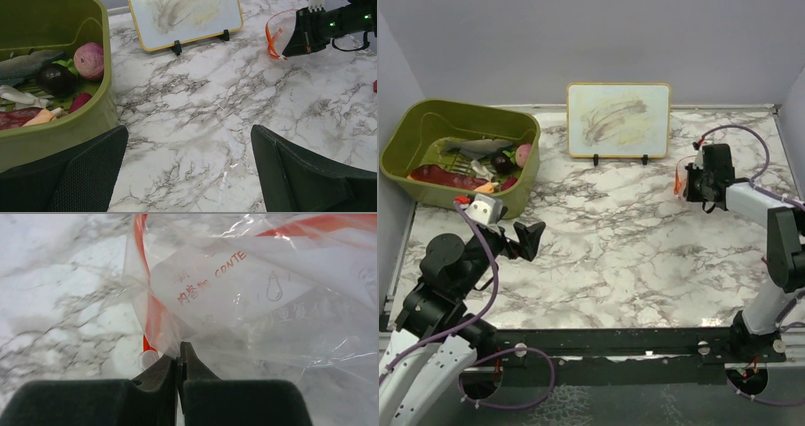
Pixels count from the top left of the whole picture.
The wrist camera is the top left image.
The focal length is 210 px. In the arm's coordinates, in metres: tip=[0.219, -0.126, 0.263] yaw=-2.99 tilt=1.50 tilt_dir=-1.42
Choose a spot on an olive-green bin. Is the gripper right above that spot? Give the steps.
Olive-green bin: pixel (48, 11)
Where the gripper would land: (176, 202)
Offset right in the image ≈ -0.253 m
Offset up in the image ≈ 0.288 m
Image right, in the arm's axes = (cos(yaw), sin(yaw)) = (cos(-2.99), sin(-2.99)) = (-0.989, -0.151)
Image up, in the arm's axes = (-sin(yaw), cos(yaw)) = (0.151, -0.989)
Move = offset right × image right + offset up × image up = -0.253 × (-0.989, -0.151) + 0.288 × (0.151, -0.989) = (0.294, -0.247) m
New position = tip + move = (0.219, -0.126) + (0.294, -0.247) = (0.513, -0.373) m
Distance to move = √(0.294² + (-0.247)²) = 0.384 m
Lined up (within 0.02 m)? 0.384 ≥ 0.02, so no
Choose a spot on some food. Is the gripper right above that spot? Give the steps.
Food: pixel (55, 78)
Where the gripper would land: (176, 202)
Offset right in the image ≈ -0.228 m
Offset up in the image ≈ 0.185 m
Image right, in the arm's axes = (cos(yaw), sin(yaw)) = (cos(-2.99), sin(-2.99)) = (-0.989, -0.151)
Image up, in the arm's axes = (-sin(yaw), cos(yaw)) = (0.151, -0.989)
Move = offset right × image right + offset up × image up = -0.228 × (-0.989, -0.151) + 0.185 × (0.151, -0.989) = (0.253, -0.149) m
New position = tip + move = (0.219, -0.126) + (0.253, -0.149) = (0.472, -0.275) m
Distance to move = √(0.253² + (-0.149)²) = 0.294 m
Lined up (within 0.02 m)? 0.294 ≥ 0.02, so no
